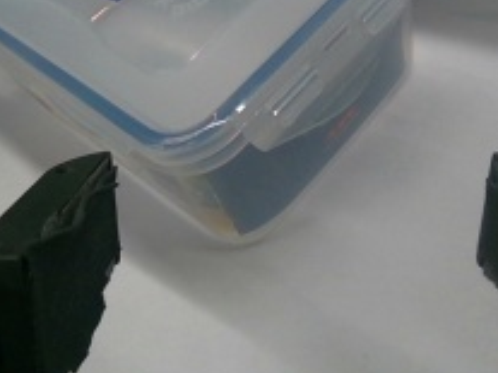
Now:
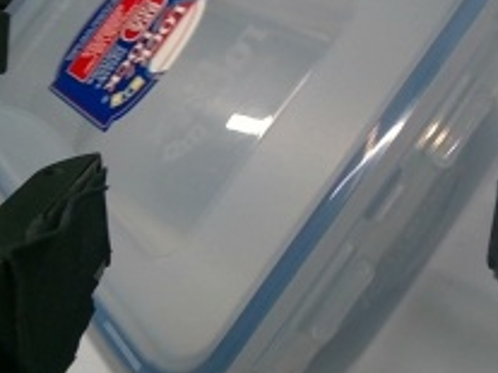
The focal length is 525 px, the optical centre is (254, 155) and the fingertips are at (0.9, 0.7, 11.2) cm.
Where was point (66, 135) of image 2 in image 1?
[76, 8]
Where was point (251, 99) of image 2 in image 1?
out of view
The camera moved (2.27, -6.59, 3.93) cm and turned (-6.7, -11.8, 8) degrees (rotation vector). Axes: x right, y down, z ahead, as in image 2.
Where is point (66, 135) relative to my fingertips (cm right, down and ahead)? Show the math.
In image 1: (76, 8)
Lens distortion: small
With the camera's turn undone = (76, 8) rotated by (6.7, 11.8, -8) degrees = (163, -32)
Disparity in y = -32 − 135 = -167 px
Pixels from centre = -32 − 155 = -187 px
Depth = (focal length × move down − pixels from centre × move ahead) / disparity = (525 × (-6.59) − (-187) × 3.93) / (-167) = (-3459.75 − (-734.91)) / (-167) = -2724.84 / (-167) = 16.3 cm
Right of the camera = (x − centre x) × depth / focal length = (66 − 254) × 16.3 / 525 = -5.8 cm
Down from the camera = (y − centre y) × depth / focal length = (135 − 155) × 16.3 / 525 = -0.6 cm
From the fingertips = (right, down, depth) − fingertips = (-5.8, -0.6, 16.3) − (0.9, 0.7, 11.2) = (-6.7, -1.3, 5.1) cm
Is that point where the fingertips would close? no
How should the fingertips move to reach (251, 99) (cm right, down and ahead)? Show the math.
In image 1: out of view, so can't triangulate
Estimated depth ≈ 12.7 cm
Right of the camera = (x − centre x) × depth / focal length = (251 − 254) × 12.7 / 525 = -0.1 cm
Down from the camera = (y − centre y) × depth / focal length = (99 − 155) × 12.7 / 525 = -1.4 cm
From the fingertips = (right, down, depth) − fingertips = (-0.1, -1.4, 12.7) − (0.9, 0.7, 11.2) = (-1.0, -2.1, 1.5) cm
Is that point where the fingertips would close? no
